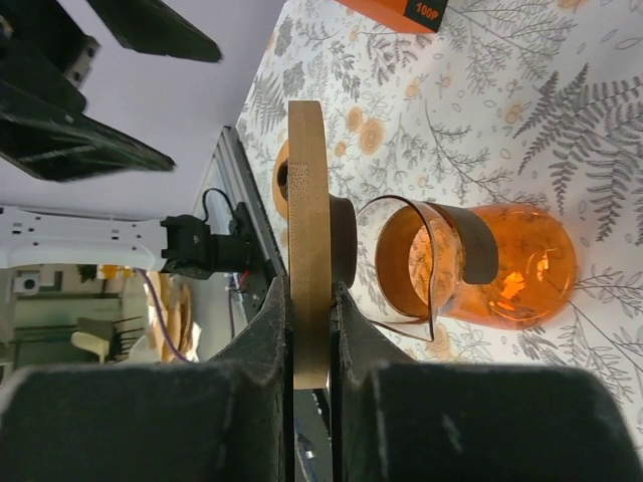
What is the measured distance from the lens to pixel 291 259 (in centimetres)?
11.5

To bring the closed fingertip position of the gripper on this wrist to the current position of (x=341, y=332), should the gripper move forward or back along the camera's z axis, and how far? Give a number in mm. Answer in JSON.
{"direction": "back", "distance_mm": 53}

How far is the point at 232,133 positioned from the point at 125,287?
5.114 metres

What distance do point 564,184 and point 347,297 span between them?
8.39 inches

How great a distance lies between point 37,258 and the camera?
474 mm

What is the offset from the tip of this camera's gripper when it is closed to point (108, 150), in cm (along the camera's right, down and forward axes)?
(-10.8, -6.6, 5.5)

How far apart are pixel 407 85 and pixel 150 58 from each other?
50.3 centimetres

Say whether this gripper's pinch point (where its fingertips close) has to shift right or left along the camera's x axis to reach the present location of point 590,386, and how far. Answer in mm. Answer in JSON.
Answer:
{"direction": "right", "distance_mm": 25}

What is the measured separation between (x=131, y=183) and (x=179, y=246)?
376mm

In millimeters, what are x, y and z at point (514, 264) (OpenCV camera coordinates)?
(141, 16, 282)

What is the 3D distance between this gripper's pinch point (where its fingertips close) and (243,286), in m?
0.527

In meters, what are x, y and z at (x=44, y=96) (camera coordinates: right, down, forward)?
(-0.155, -0.082, 0.219)

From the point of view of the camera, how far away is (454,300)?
205 mm

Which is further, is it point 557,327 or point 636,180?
point 557,327

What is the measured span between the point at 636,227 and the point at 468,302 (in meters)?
0.111

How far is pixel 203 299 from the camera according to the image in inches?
33.50

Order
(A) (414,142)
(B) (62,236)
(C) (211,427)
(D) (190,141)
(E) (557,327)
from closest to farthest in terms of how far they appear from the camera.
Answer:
(C) (211,427) → (E) (557,327) → (A) (414,142) → (B) (62,236) → (D) (190,141)

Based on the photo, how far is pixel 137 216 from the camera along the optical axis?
922 mm

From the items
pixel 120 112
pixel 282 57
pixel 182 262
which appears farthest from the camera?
pixel 120 112

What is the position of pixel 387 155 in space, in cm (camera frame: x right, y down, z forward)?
(6.9, -9.0, 40.5)

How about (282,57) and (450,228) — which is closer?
(450,228)

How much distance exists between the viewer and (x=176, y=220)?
1.879 ft

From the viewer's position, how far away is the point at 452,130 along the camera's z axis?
337 mm

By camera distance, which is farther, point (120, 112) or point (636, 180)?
point (120, 112)

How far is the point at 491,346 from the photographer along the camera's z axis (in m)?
0.296

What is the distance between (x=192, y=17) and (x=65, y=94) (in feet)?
1.679

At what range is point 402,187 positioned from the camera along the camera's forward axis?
1.261ft
